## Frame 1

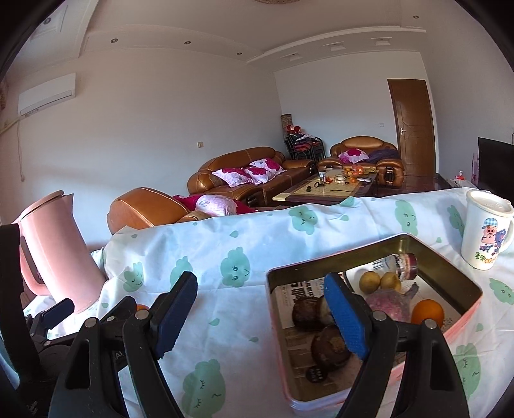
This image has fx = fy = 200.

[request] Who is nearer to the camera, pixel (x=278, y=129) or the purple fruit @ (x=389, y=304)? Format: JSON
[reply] {"result": "purple fruit @ (x=389, y=304)"}
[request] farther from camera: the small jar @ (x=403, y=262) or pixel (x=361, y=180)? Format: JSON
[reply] {"result": "pixel (x=361, y=180)"}
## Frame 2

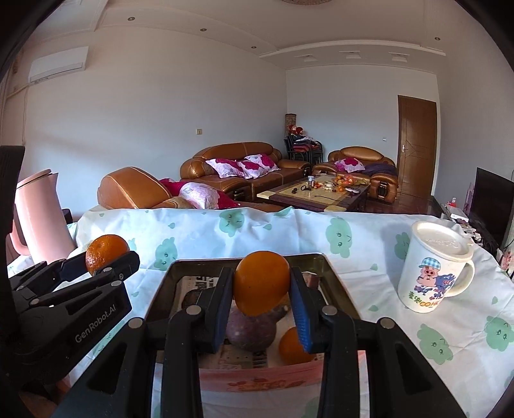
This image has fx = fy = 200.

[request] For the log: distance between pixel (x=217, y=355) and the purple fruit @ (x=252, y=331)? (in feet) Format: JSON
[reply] {"result_ft": 0.2}
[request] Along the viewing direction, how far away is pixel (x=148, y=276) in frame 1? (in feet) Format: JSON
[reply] {"result_ft": 1.0}
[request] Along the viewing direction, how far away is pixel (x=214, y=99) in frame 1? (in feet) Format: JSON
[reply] {"result_ft": 9.1}
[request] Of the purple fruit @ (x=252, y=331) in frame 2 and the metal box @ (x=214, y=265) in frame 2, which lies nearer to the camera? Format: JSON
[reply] {"result": "purple fruit"}
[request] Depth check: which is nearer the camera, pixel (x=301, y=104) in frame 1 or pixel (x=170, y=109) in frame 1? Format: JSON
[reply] {"result": "pixel (x=170, y=109) in frame 1"}
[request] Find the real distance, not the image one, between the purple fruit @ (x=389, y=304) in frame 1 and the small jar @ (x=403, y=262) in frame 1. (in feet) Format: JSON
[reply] {"result_ft": 0.3}
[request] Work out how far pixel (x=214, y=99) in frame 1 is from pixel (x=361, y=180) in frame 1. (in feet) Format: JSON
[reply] {"result_ft": 8.5}
